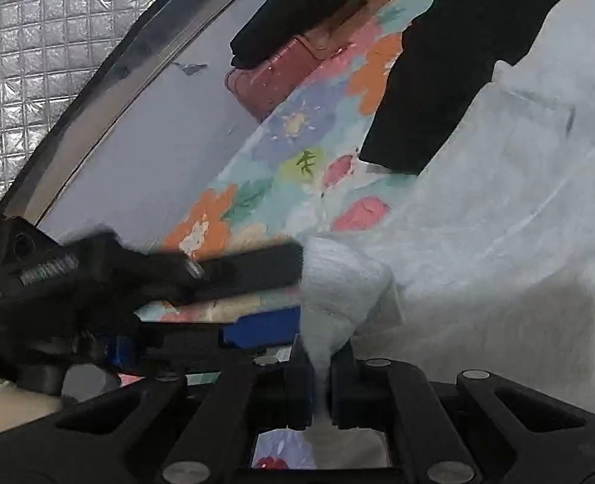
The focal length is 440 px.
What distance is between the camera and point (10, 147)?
86.9cm

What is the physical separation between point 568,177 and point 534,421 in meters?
0.167

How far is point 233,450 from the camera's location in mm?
64

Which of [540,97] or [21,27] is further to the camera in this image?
[21,27]

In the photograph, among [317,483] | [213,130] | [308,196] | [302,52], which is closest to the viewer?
[317,483]

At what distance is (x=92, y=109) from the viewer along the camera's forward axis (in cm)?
90.3

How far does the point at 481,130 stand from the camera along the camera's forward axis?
0.254 m

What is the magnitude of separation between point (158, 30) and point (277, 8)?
34.3 centimetres

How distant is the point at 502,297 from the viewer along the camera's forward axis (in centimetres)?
18.2

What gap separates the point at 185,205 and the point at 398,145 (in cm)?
80.1

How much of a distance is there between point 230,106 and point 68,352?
2.872 feet

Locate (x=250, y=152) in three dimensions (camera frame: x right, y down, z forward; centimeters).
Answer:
(-6.5, -12.4, 61.1)

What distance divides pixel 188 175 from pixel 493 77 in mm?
858

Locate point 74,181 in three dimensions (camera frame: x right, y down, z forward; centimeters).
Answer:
(-52.3, -14.0, 94.8)

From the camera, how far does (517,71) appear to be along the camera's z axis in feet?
0.809

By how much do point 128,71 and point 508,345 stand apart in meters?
0.960

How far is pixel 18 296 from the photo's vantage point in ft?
0.500

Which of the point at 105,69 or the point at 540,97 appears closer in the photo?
the point at 540,97

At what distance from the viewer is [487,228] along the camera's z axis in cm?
22.0

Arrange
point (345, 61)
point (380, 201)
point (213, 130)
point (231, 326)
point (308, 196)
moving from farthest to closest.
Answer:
point (213, 130)
point (345, 61)
point (308, 196)
point (380, 201)
point (231, 326)

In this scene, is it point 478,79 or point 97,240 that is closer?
point 97,240

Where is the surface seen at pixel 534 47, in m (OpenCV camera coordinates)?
(0.161, -0.133, 0.254)

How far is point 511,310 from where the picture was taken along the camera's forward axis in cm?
17.5
